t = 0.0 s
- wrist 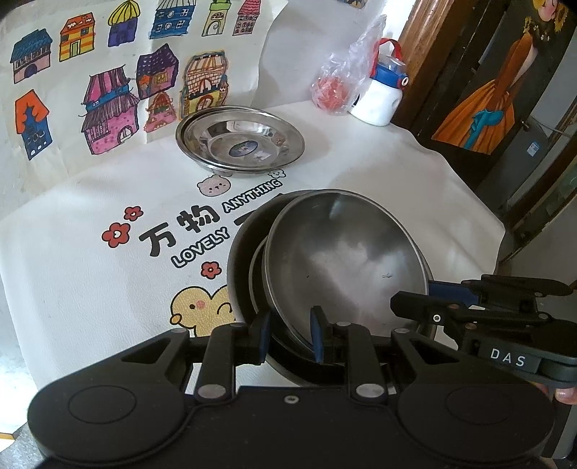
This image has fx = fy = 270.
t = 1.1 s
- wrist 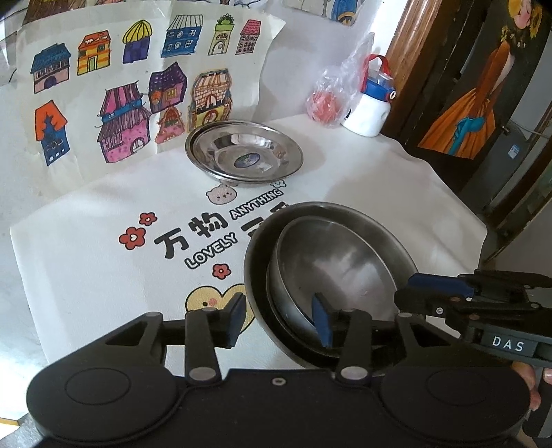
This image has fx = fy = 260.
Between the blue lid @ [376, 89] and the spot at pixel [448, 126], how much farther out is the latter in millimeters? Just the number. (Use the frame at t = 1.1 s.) 345
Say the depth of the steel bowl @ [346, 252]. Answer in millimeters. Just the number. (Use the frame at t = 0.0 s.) 199
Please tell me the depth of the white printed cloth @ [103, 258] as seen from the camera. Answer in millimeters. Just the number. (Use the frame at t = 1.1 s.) 230
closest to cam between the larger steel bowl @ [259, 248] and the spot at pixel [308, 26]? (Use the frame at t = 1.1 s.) larger steel bowl @ [259, 248]
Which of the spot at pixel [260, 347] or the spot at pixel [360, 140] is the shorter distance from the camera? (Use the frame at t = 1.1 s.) spot at pixel [260, 347]
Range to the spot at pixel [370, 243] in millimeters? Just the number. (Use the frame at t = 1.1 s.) 252
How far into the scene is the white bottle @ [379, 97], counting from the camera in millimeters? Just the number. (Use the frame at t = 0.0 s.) 474
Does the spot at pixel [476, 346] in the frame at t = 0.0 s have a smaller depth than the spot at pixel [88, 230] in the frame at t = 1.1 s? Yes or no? yes
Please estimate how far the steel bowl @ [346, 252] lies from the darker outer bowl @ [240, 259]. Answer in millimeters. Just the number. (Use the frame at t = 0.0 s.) 82
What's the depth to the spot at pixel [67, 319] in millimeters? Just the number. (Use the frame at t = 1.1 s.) 179
